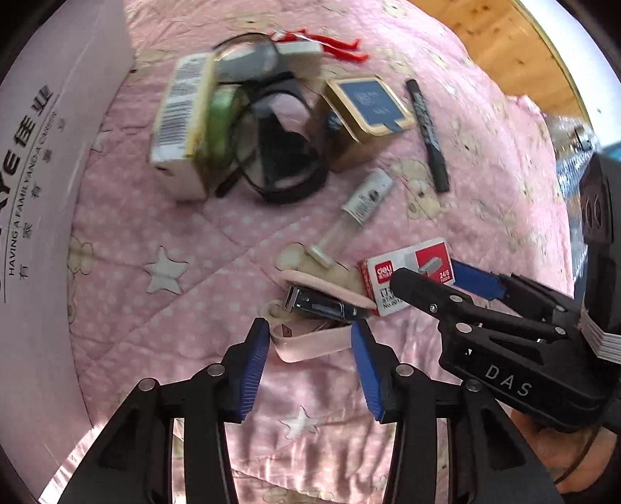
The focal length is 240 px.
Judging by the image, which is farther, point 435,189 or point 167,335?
point 435,189

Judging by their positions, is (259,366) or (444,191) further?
(444,191)

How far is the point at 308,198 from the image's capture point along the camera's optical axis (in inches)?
5.84

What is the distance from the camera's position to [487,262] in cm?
19.7

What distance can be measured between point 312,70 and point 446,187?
5.91 inches

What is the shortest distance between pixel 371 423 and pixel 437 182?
20.3cm

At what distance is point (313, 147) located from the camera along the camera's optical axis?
0.145 metres

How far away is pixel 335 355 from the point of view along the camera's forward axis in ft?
0.457

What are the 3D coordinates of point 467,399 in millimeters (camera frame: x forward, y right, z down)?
(54, 52, 47)

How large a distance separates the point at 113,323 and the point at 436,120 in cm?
33.3

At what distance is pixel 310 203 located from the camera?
5.85 inches

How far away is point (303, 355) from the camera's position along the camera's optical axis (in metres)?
0.117

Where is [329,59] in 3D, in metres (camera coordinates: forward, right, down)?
(0.176, 0.018, -0.187)

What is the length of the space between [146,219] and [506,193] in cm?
38.8

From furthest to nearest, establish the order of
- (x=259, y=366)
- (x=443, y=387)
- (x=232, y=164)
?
(x=232, y=164) > (x=259, y=366) > (x=443, y=387)

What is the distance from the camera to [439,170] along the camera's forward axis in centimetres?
18.1

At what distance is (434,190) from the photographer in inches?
7.24

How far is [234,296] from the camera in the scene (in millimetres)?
127

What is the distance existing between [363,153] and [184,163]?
0.347 ft

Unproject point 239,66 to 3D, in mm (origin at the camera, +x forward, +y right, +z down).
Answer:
(128, -50, -134)

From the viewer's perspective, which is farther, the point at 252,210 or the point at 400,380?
the point at 252,210

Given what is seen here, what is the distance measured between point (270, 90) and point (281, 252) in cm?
10.0

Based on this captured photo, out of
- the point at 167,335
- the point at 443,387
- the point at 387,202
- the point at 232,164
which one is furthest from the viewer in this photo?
the point at 387,202
